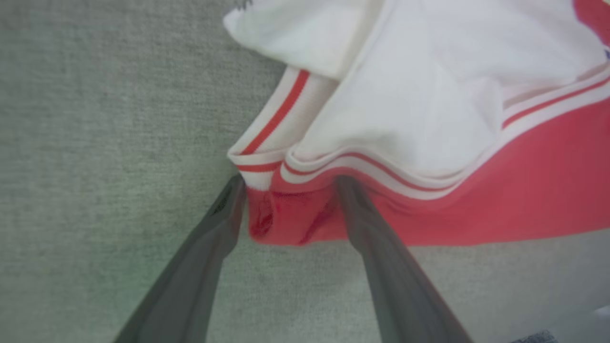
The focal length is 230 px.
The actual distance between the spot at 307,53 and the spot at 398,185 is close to 66 millimetres.
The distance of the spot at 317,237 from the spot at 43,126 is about 108 millimetres.
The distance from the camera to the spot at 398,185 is 102 millimetres.
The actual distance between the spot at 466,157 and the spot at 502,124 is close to 27 millimetres.
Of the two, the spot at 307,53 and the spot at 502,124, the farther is the spot at 502,124.
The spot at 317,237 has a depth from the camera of 104 millimetres.
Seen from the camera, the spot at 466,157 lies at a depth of 103 millimetres.
